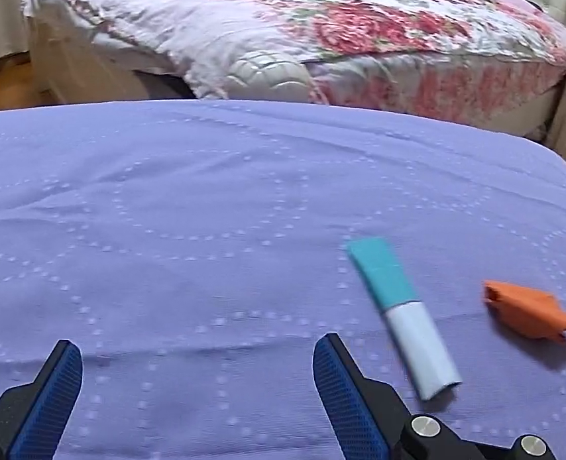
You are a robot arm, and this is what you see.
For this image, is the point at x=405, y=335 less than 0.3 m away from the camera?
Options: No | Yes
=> Yes
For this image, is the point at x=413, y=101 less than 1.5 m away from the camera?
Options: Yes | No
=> Yes
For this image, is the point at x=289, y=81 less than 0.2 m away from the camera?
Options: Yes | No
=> No
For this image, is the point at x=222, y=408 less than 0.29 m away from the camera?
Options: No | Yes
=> Yes
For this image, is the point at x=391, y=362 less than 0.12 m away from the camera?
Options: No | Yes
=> No
